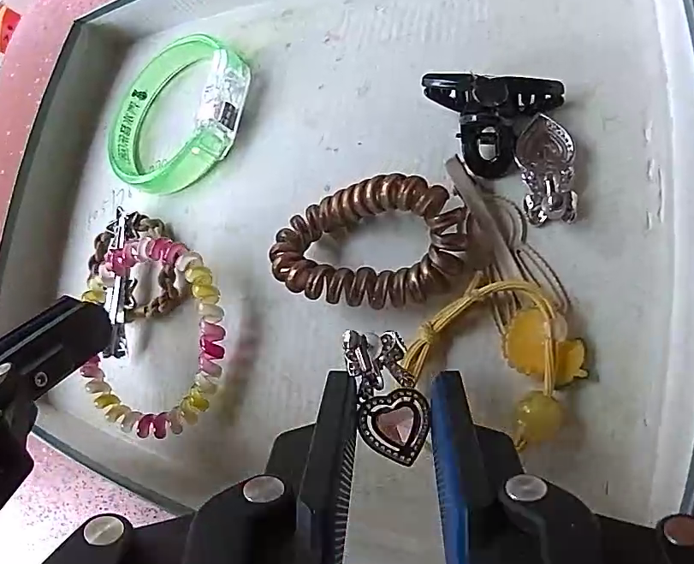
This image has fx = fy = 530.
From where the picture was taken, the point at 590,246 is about 138 millimetres away.
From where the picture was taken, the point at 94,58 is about 262 millimetres away.
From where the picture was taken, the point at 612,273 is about 134 millimetres away.
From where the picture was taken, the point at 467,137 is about 148 millimetres away.
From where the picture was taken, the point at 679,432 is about 108 millimetres away.
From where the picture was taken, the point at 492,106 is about 142 millimetres away.
